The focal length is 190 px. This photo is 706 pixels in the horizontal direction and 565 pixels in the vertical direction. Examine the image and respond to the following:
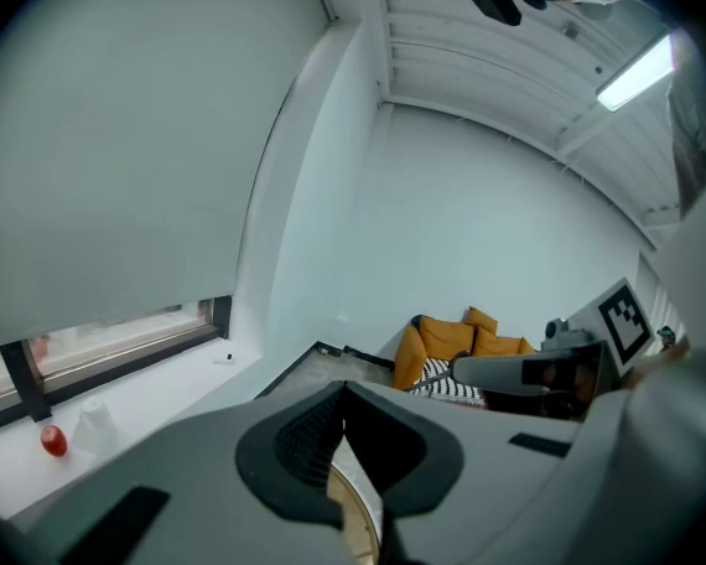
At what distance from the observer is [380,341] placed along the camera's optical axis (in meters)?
1.802

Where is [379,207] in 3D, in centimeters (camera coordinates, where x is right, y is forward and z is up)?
(25.3, 170.0, 70.6)

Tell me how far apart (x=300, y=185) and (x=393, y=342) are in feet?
5.156

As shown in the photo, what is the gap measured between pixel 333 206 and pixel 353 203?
472 millimetres

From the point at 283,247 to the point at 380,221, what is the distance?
113.8 cm

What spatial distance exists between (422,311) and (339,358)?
0.930 meters

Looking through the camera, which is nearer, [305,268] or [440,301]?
[305,268]

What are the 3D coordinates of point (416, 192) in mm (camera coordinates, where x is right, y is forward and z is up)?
(601, 1639, 845)

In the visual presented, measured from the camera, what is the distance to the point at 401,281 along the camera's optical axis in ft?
5.644

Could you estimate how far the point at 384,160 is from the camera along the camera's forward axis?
166.0 centimetres

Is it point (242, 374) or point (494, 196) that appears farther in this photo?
point (494, 196)

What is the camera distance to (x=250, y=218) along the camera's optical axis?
815 millimetres

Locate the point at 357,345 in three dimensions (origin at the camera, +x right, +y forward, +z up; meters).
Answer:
(0.047, 1.847, -0.639)

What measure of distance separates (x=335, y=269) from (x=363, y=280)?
30.4cm

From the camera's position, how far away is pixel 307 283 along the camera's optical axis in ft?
3.907

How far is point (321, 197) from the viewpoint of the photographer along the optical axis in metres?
1.035

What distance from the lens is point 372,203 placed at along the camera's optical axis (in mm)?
1708

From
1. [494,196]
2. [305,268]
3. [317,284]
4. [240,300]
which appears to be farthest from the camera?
[494,196]

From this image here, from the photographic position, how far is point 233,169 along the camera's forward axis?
626 mm

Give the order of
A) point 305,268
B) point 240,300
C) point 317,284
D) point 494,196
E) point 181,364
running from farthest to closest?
point 494,196
point 317,284
point 305,268
point 240,300
point 181,364

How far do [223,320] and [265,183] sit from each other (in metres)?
0.745

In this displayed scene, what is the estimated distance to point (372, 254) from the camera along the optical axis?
174.3 cm

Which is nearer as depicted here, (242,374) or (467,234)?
(242,374)
